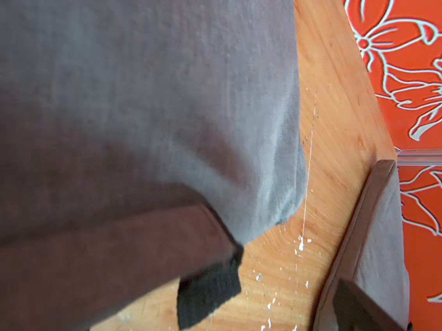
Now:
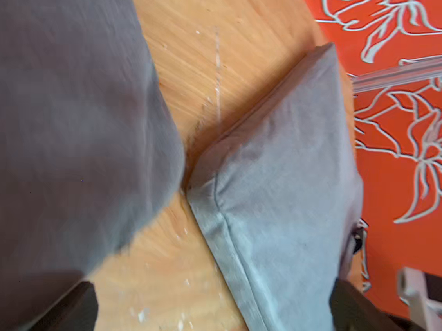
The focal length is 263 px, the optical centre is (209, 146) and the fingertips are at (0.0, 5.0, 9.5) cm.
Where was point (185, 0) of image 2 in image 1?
[303, 66]
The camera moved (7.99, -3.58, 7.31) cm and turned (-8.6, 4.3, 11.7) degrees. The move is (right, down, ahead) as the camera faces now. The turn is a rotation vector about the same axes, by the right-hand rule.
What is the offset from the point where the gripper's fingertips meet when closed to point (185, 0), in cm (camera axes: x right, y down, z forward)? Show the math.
Same point in image 1: (303, 66)
Lens distortion: small
Corrected for the turn = (303, 66) rotated by (8.6, -4.3, -11.7) degrees = (264, 6)
Disparity in x = 264 − 185 = 79 px
Pixels from centre = 264 − 209 = 55 px
Depth = (focal length × move right − pixels from centre × move ahead) ÷ disparity = (263 × 7.99 − 55 × 7.31) ÷ 79 = (2101.37 − 402.05) ÷ 79 = 1699.32 ÷ 79 = 21.5 cm
Right of the camera ≈ -2.0 cm
Down from the camera ≈ -11.2 cm
From the fingertips = (right, down, depth) − fingertips = (-2.0, -11.2, 21.5) − (0.0, 5.0, 9.5) = (-2.0, -16.2, 12.0) cm
Between the fingers? no
